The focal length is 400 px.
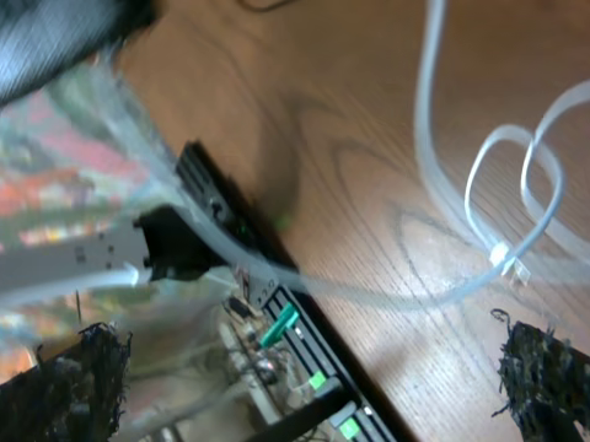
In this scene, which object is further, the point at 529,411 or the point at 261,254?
the point at 261,254

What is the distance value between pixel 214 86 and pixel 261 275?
311 mm

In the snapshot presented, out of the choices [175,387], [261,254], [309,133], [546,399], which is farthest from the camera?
[175,387]

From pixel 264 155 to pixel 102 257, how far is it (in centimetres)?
24.6

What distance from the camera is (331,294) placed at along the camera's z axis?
1.606 feet

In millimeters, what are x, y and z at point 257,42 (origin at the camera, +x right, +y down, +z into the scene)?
(-52, -251, 559)

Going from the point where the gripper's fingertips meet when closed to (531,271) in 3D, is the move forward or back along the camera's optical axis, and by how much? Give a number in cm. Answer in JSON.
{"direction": "forward", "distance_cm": 24.2}

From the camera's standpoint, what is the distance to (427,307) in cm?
40.5

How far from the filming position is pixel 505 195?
348 millimetres

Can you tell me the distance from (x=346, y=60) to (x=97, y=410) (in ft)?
1.46

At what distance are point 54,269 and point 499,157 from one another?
43.7cm

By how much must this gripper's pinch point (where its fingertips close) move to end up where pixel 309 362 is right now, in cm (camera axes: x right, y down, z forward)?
(1.6, 14.1, 39.8)

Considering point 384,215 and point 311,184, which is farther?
point 311,184

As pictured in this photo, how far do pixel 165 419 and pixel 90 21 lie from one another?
1.62 m

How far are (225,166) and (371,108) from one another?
26.8cm

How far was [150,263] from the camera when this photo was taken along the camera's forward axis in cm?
44.6

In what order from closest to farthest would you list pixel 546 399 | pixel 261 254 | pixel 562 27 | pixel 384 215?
1. pixel 546 399
2. pixel 562 27
3. pixel 384 215
4. pixel 261 254

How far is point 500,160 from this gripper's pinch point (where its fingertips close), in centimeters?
32.6

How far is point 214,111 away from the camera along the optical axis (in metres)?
0.63

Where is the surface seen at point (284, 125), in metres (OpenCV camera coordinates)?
(-0.013, -0.127, 0.530)

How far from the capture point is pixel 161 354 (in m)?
1.93

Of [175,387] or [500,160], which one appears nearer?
[500,160]

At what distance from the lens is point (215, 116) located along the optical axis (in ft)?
2.07

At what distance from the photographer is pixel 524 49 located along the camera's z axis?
1.090 ft

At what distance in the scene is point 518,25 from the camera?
33.5cm

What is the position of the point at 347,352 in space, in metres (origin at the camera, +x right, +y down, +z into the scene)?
(0.063, 0.158, 0.477)

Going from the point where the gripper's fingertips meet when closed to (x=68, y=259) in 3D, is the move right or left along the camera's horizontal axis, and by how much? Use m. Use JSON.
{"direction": "left", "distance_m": 0.234}
